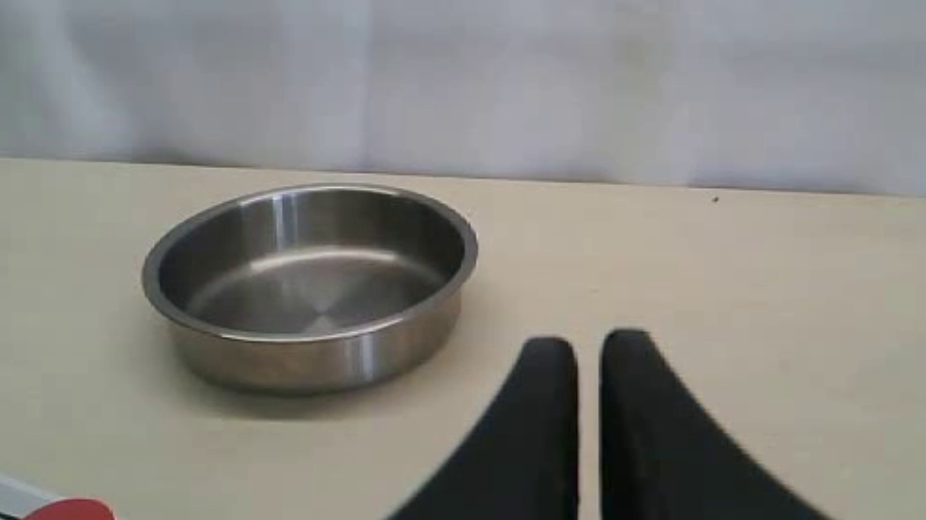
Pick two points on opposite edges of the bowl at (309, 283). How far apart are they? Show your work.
Actual size ≈ 16.0 cm
Edge pixels: (148, 298), (466, 282)
Size in the image = √((466 - 148)² + (298 - 282)²) = 318 px
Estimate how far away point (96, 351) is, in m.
0.500
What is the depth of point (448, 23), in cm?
68.3
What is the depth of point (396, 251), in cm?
59.5
